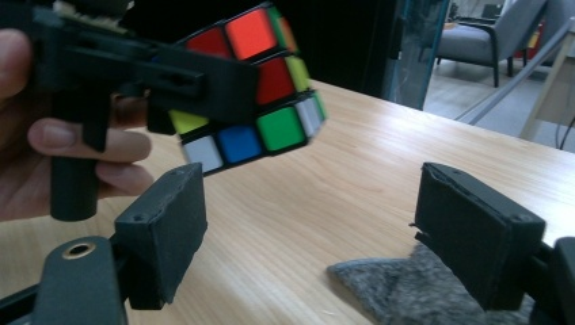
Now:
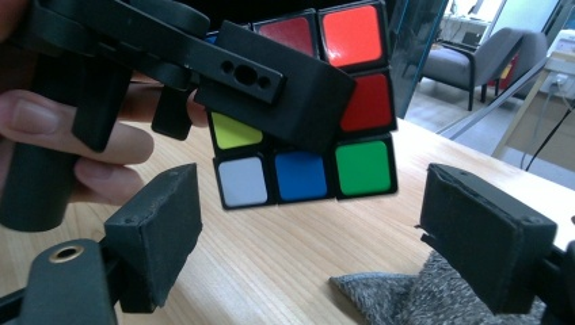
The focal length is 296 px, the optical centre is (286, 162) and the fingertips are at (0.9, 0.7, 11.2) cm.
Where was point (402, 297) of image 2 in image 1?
[396, 279]
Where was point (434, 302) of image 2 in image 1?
[420, 281]
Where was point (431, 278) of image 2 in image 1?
[420, 258]
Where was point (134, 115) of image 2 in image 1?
[130, 122]
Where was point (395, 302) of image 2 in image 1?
[389, 285]
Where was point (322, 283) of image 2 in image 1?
[320, 273]
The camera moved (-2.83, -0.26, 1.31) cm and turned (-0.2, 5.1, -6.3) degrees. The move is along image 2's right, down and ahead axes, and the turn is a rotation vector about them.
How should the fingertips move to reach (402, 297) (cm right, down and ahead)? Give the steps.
In image 1: (396, 279)
Lens distortion: small
With the camera's turn undone = (396, 279) rotated by (0.2, -5.1, 6.3) degrees = (354, 284)
Parallax in x = 354 − 402 = -48 px
Pixels from centre = 354 − 286 = 68 px
Depth = (focal length × move right − pixels from centre × move ahead) ÷ parallax = (296 × (-2.83) − 68 × 1.31) ÷ (-48) = (-837.68 − 89.08) ÷ (-48) = -926.76 ÷ (-48) = 19.3 cm
Right of the camera = (x − centre x) × depth ÷ focal length = (402 − 286) × 19.3 ÷ 296 = 7.6 cm
Down from the camera = (y − centre y) × depth ÷ focal length = (297 − 162) × 19.3 ÷ 296 = 8.8 cm
Offset = (right, down, depth) − fingertips = (7.6, 8.8, 19.3) − (0.9, 0.7, 11.2) = (6.7, 8.1, 8.1) cm
Would closing now pinch that exact spot? no
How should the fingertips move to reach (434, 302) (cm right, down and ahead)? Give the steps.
In image 1: (420, 281)
Lens distortion: small
With the camera's turn undone = (420, 281) rotated by (0.2, -5.1, 6.3) degrees = (376, 288)
Parallax in x = 376 − 434 = -58 px
Pixels from centre = 376 − 286 = 90 px
Depth = (focal length × move right − pixels from centre × move ahead) ÷ parallax = (296 × (-2.83) − 90 × 1.31) ÷ (-58) = (-837.68 − 117.9) ÷ (-58) = -955.58 ÷ (-58) = 16.5 cm
Right of the camera = (x − centre x) × depth ÷ focal length = (434 − 286) × 16.5 ÷ 296 = 8.2 cm
Down from the camera = (y − centre y) × depth ÷ focal length = (302 − 162) × 16.5 ÷ 296 = 7.8 cm
Offset = (right, down, depth) − fingertips = (8.2, 7.8, 16.5) − (0.9, 0.7, 11.2) = (7.3, 7.1, 5.3) cm
Would closing now pinch that exact spot? no
